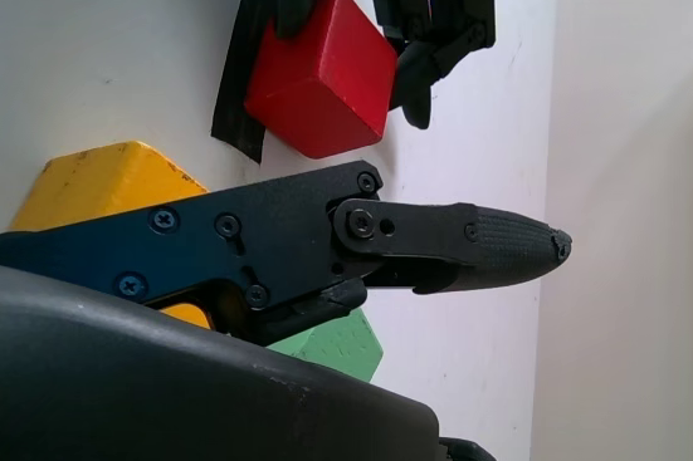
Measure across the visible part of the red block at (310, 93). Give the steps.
Real size ≈ 6.7 cm
Edges: (270, 128), (380, 35)
Size in the image = sqrt((380 - 270)^2 + (128 - 35)^2) = 144 px
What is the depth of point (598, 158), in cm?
87.5
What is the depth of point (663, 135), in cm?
85.8
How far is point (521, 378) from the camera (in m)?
0.643
